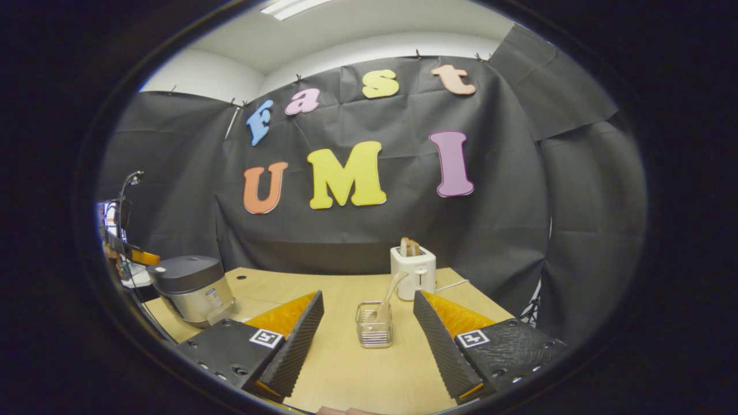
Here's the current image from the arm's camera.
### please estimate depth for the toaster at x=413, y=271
0.519 metres.

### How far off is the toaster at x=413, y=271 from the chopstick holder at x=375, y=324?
0.252 metres.

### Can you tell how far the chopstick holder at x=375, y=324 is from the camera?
0.306 metres.

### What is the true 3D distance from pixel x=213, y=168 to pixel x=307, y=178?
0.769 metres.

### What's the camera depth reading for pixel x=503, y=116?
0.536 metres.

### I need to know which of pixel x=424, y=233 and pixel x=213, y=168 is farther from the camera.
Pixel x=213, y=168.

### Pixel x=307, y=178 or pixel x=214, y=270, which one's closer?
Pixel x=214, y=270.

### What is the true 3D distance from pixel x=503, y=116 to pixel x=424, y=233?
0.710 metres.

